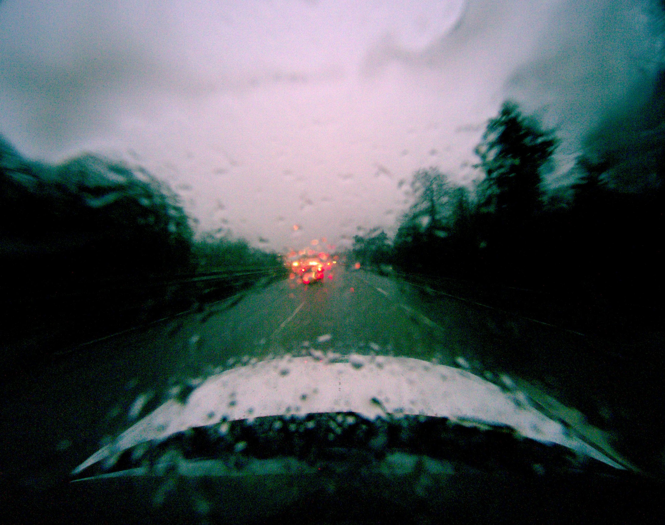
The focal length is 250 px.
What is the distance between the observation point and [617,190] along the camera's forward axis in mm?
10649

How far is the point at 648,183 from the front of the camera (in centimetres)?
997

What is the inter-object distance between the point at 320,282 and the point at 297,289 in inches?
60.1

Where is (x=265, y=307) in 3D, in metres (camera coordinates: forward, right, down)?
(8.60, -2.49, 1.57)

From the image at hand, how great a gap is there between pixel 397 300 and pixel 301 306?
3.84m

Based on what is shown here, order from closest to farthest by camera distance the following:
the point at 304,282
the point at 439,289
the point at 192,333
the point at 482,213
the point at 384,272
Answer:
the point at 192,333 → the point at 439,289 → the point at 304,282 → the point at 482,213 → the point at 384,272

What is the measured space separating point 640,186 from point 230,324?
671 inches

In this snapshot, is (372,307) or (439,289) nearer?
(372,307)

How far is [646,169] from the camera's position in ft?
33.4

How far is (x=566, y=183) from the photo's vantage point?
469 inches

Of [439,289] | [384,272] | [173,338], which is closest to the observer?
[173,338]

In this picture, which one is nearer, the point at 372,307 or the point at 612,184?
the point at 372,307

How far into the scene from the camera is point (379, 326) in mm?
5933

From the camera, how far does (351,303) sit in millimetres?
9256

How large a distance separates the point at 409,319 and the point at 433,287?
33.7 feet

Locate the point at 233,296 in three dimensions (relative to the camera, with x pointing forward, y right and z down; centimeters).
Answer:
(1185, -492, 168)

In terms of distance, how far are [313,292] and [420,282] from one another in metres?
8.53

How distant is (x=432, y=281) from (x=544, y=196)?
9382 millimetres

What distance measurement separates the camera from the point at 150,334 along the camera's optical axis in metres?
5.59

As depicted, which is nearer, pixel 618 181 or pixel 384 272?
pixel 618 181

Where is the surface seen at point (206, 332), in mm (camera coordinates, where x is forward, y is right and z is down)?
(5588, -2929, 1586)

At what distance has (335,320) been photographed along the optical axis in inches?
266

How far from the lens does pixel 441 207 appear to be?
124ft
